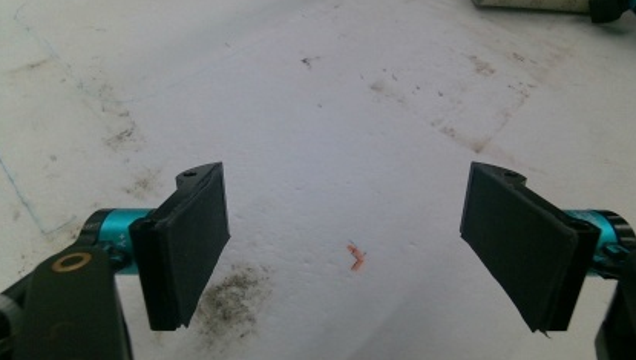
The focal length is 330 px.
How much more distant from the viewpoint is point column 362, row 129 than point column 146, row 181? Roughly 1.0 in farther from the camera.
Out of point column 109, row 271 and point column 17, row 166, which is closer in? That would be point column 109, row 271.
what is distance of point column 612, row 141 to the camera 7.3 in, roughly.
